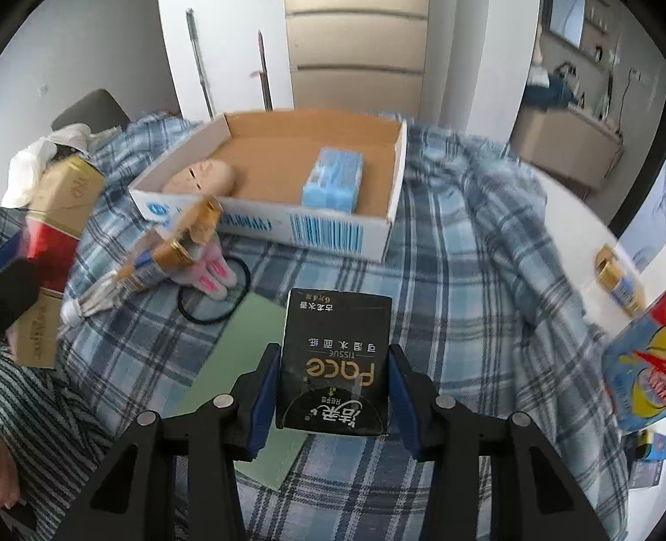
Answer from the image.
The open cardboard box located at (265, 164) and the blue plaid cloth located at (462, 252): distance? 21.8 centimeters
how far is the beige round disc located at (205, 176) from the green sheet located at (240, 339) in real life 18.1 centimeters
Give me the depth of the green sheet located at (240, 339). 14.3 centimeters
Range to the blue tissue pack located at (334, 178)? 21.1 centimeters
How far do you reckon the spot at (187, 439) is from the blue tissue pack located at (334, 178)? 20.2 centimeters
